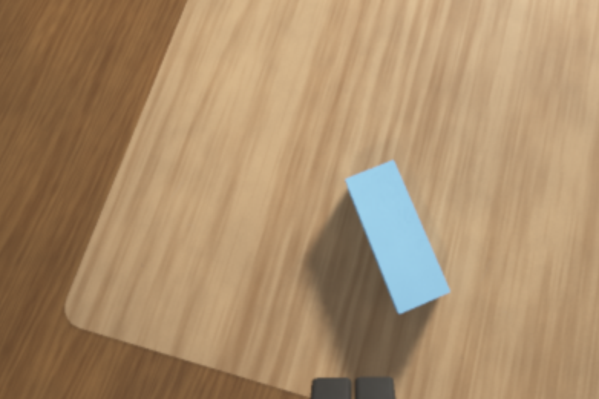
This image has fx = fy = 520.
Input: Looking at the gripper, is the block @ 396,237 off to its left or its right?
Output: Right
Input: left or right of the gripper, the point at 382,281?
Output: Right
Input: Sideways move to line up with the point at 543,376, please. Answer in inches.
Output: Right 3.7 in
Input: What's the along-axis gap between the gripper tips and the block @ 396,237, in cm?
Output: Approx. 13.3 cm
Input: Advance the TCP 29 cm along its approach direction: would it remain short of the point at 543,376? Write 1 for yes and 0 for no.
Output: 0
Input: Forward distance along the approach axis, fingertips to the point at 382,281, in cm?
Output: Approx. 14.4 cm
